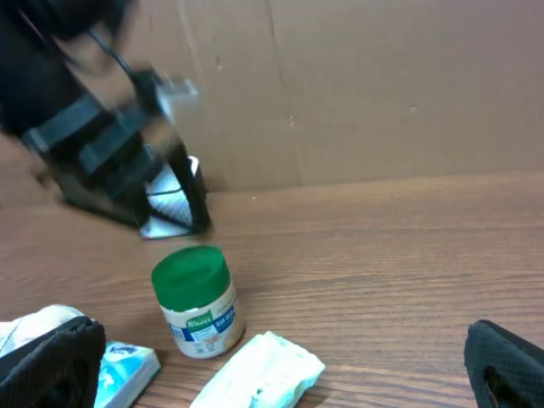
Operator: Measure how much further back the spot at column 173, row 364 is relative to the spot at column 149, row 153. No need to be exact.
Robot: Approximately 7 centimeters.
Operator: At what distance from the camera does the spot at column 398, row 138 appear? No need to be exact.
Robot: Approximately 57 centimeters.
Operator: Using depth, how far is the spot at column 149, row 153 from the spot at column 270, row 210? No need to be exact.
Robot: Approximately 34 centimeters.
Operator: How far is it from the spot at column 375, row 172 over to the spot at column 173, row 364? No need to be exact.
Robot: Approximately 43 centimeters.
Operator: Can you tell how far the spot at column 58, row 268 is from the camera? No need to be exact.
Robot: Approximately 56 centimeters.
